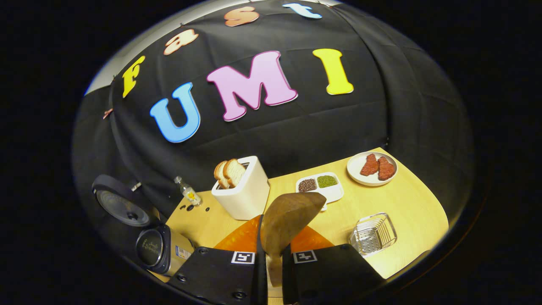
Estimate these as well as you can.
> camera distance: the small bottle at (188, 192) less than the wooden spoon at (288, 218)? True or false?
False
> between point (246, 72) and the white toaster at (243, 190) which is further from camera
point (246, 72)
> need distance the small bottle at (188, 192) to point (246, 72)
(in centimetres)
67.8
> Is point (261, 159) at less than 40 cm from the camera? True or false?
False
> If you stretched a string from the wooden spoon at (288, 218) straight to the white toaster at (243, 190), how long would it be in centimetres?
31.2
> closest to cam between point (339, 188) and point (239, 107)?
point (339, 188)
